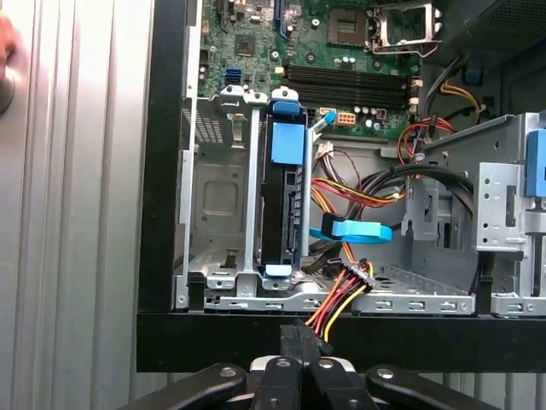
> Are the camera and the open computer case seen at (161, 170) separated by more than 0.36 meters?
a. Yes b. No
b
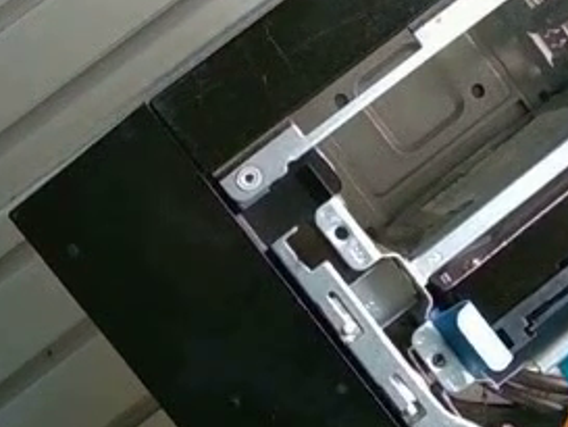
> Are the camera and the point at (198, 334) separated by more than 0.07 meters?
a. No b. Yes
b
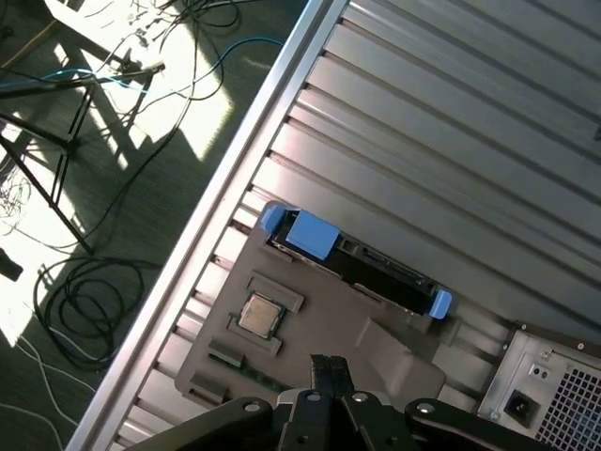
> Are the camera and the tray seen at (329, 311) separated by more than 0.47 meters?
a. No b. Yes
a
